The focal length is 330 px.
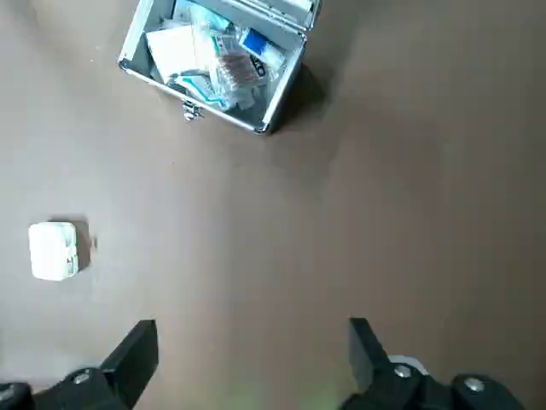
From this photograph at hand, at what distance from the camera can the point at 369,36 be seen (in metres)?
0.589

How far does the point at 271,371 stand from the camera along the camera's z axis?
27.17 inches

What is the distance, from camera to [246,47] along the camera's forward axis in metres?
0.559

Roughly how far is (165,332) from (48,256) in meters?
0.272

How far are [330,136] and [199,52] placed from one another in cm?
27.0

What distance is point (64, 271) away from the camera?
645mm

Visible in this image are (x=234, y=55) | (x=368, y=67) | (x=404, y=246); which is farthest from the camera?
(x=404, y=246)

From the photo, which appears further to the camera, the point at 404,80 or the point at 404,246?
the point at 404,246

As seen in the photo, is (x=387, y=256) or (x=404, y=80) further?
(x=387, y=256)

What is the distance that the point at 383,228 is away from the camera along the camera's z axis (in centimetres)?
63.7

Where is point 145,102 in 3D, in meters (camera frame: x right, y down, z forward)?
(-0.243, -0.196, 0.621)

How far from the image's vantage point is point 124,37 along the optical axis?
0.606m

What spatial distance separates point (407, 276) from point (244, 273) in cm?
32.2

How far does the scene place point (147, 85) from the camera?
2.022ft

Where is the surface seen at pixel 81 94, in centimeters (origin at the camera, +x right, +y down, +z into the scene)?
(-36.7, -21.3, 62.4)

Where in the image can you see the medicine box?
(54, 249)

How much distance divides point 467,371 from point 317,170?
0.518m

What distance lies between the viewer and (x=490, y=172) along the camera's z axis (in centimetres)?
61.4
